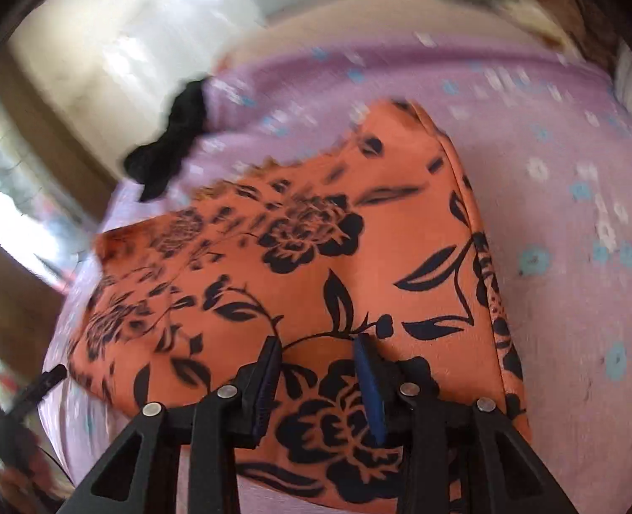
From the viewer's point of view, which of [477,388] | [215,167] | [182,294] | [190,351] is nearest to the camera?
[477,388]

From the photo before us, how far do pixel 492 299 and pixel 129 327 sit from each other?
24.1cm

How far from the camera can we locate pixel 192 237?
0.215m

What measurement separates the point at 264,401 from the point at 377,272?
0.073 m

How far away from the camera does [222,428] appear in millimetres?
57

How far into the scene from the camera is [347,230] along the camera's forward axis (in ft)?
0.453

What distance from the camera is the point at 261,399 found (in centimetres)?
7.4

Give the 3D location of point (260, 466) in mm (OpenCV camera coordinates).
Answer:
(-23, 86, 79)

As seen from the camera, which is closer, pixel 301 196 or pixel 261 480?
pixel 261 480

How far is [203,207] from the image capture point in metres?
0.240

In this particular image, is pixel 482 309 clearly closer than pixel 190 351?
Yes

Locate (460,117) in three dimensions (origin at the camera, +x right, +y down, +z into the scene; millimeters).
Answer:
(145, -144, 203)

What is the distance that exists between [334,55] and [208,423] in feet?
1.494

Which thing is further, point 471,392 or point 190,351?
point 190,351

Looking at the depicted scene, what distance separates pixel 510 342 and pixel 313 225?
0.120 m

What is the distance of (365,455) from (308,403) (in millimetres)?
33

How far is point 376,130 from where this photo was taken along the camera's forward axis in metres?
0.167

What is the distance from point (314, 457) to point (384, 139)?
0.184m

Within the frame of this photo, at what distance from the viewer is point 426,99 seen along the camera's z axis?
9.79 inches

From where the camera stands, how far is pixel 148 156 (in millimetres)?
447

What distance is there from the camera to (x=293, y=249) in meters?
0.149

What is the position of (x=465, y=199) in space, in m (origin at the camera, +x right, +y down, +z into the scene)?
(0.073, -0.029, 0.108)

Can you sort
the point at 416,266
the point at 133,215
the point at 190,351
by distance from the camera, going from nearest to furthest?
1. the point at 416,266
2. the point at 190,351
3. the point at 133,215
